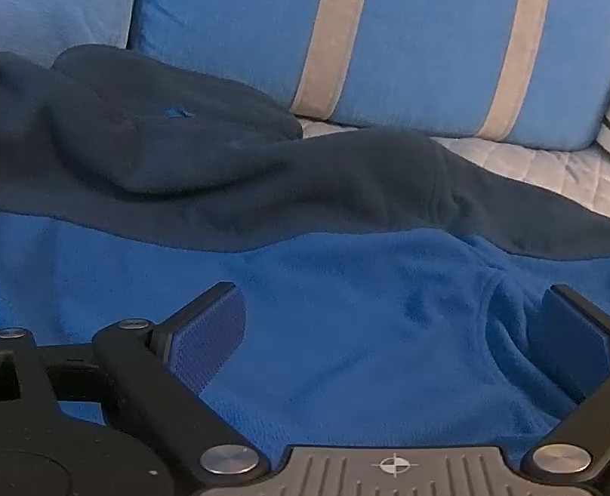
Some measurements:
the spot at pixel [554, 44] depth value: 22.2 inches
the spot at pixel [608, 29] depth value: 22.7 inches
measured depth of the spot at pixel [352, 266]: 15.0 inches
